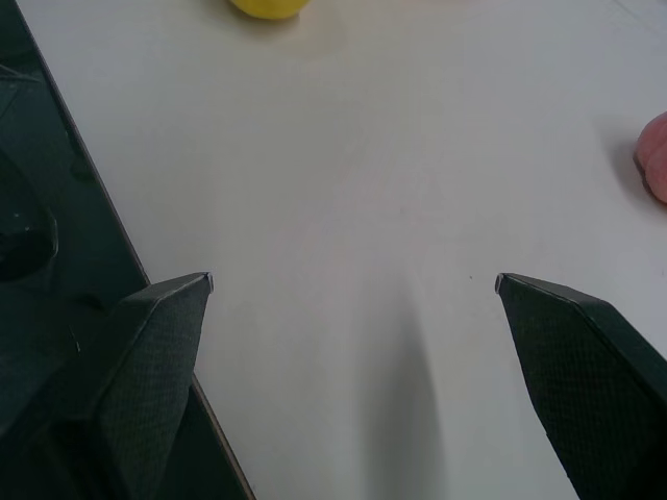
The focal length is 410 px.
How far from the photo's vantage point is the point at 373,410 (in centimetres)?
12.5

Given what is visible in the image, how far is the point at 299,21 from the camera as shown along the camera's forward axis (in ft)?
0.739

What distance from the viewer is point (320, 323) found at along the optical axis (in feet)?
0.446

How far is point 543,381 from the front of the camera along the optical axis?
0.264ft

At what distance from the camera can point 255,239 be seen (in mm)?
147

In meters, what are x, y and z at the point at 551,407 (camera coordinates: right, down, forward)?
(0.042, 0.030, 0.077)

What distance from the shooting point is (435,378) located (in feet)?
0.439

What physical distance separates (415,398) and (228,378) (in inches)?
2.29

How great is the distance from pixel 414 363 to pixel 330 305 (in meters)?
0.033

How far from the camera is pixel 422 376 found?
0.134 meters

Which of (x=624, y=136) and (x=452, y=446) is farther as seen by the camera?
(x=624, y=136)

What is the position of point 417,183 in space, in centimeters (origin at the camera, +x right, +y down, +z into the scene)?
(3.9, -2.9, 18.0)

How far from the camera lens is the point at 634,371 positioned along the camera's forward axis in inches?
2.31

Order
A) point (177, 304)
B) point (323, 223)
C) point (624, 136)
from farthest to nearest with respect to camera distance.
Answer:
point (624, 136), point (323, 223), point (177, 304)

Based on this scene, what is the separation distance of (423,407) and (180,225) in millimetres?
101

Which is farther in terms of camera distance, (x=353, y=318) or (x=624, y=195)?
(x=624, y=195)

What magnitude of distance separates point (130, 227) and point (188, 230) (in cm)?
1.9

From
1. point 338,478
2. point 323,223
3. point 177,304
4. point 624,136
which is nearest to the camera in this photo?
point 177,304

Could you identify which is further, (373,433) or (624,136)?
(624,136)

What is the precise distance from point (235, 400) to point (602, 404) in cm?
9.0

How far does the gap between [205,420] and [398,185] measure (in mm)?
117

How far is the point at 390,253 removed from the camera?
15.7 cm

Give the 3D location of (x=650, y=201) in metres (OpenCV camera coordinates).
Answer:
(0.171, -0.025, 0.215)
